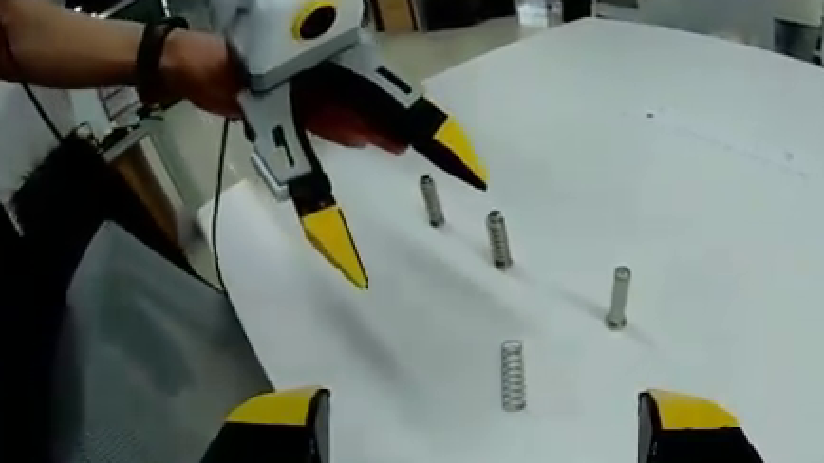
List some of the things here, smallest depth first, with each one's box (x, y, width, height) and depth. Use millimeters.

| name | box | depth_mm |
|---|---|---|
| black wristband | [135, 17, 53, 87] | 206 |
| metal spring | [501, 340, 25, 72] | 269 |
| metal bolt | [606, 266, 24, 64] | 283 |
| metal spring | [486, 211, 27, 58] | 335 |
| metal spring | [420, 175, 24, 53] | 401 |

